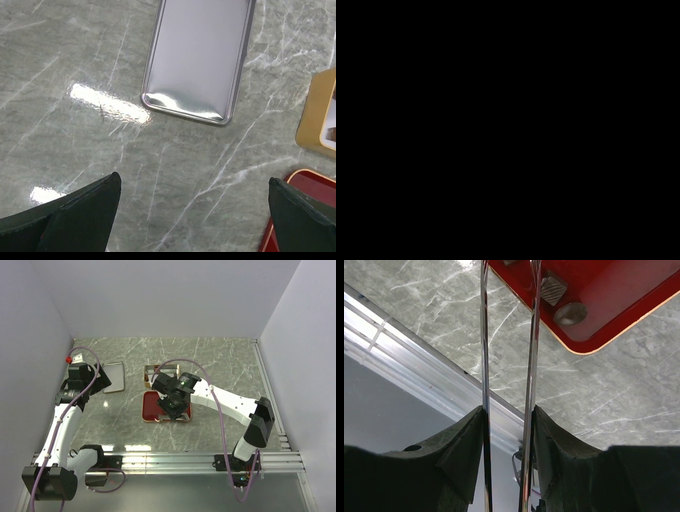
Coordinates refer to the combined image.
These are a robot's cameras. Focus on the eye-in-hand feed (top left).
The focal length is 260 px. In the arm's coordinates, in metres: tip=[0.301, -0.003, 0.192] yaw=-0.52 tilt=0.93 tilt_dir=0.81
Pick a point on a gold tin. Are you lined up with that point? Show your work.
Gold tin: pixel (314, 116)
Where the gripper would land if it went straight down: (154, 166)
Gap right in the image ≈ 0.210 m
Gap up in the image ≈ 0.071 m
Image right, in the arm's axes = (cos(yaw), sin(yaw)) = (cos(-0.52), sin(-0.52)) = (0.868, -0.497)
Image up, in the arm's axes = (-sin(yaw), cos(yaw)) = (0.497, 0.868)
Move = gap right × image right + gap up × image up = 0.210 × (0.868, -0.497) + 0.071 × (0.497, 0.868) = (0.218, -0.043) m
New position = tip + move = (0.301, -0.003) + (0.218, -0.043) = (0.519, -0.046) m
Distance to move = √(0.218² + (-0.043)²) = 0.222 m
Lined up (within 0.02 m)? 0.222 ≥ 0.02, so no
